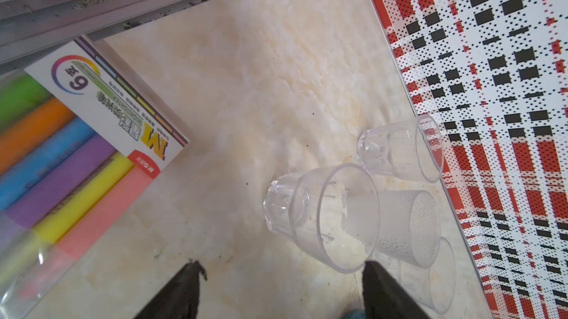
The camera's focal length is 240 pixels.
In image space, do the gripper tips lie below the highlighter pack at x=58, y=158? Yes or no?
Yes.
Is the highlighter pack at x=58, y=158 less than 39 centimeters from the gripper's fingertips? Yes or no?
Yes.
